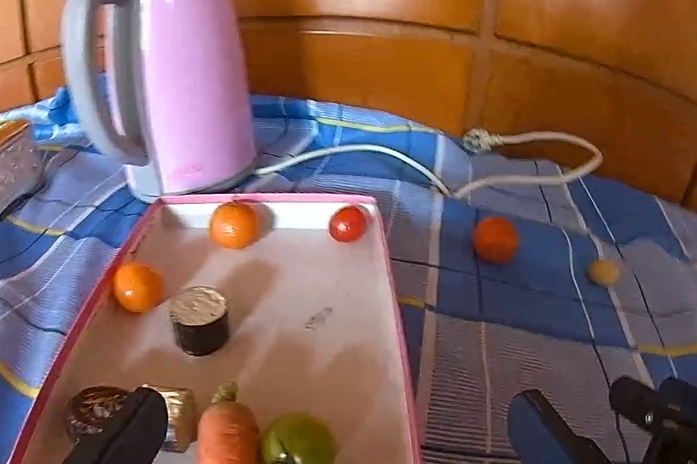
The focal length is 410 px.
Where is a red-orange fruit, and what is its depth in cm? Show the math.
Pixel: (495, 239)
Edge pixels: (494, 216), (494, 263)
Size in the image = 263 - 216 = 47 px
Real size ≈ 3.8 cm
Distance from the camera = focal length * real size / size in the image = 410 * 3.8 / 47 = 33.1 cm
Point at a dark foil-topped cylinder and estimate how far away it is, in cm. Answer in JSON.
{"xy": [199, 321], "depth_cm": 21.9}
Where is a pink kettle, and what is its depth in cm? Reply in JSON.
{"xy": [180, 73], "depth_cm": 30.2}
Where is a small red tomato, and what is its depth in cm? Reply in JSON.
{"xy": [346, 224], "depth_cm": 31.5}
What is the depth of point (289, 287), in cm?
28.3
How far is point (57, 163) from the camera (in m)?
0.46
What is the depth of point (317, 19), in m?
0.45
